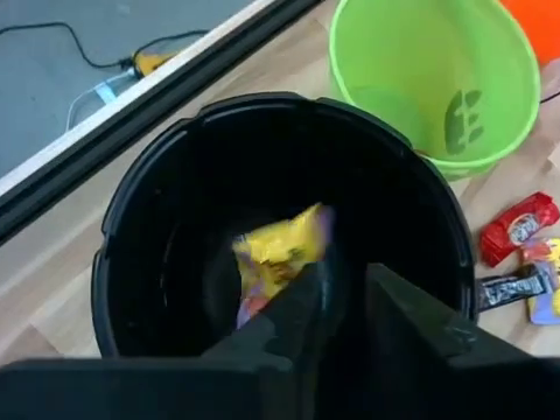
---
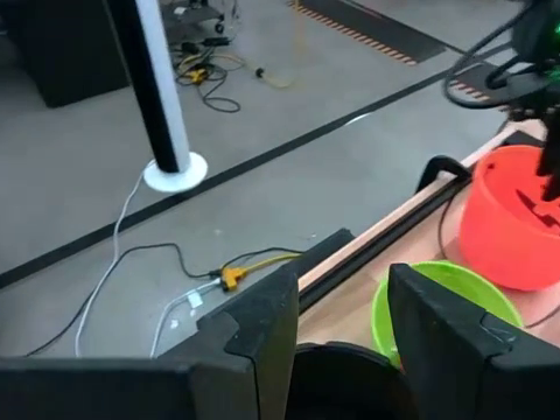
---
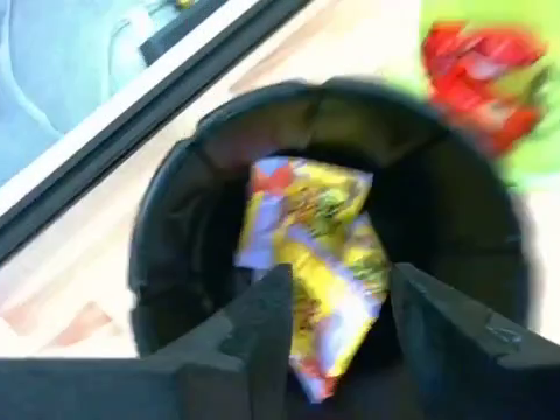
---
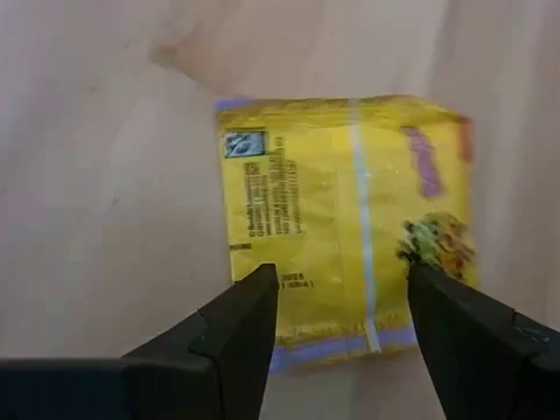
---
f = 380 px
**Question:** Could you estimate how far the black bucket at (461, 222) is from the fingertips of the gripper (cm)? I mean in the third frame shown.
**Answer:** 12.0cm

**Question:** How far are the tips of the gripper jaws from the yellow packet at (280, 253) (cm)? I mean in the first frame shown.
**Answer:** 15.6cm

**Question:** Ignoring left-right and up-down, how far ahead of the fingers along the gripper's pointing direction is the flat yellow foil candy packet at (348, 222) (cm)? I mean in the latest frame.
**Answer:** 0.7cm

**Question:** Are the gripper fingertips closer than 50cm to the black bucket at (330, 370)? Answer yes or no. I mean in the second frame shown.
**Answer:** Yes

